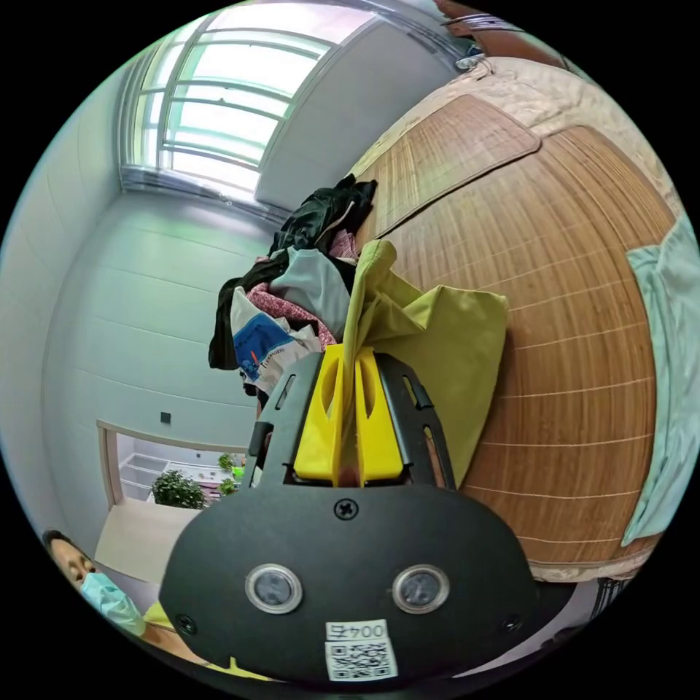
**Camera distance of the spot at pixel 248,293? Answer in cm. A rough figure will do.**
That's 72 cm.

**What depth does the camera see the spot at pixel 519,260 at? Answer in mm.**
257 mm.

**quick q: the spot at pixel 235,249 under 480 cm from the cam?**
Yes.

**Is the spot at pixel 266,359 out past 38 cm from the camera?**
Yes.

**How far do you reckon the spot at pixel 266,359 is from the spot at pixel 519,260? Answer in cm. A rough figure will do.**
I'd say 77 cm.

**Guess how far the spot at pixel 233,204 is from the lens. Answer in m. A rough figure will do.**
Its depth is about 1.82 m.

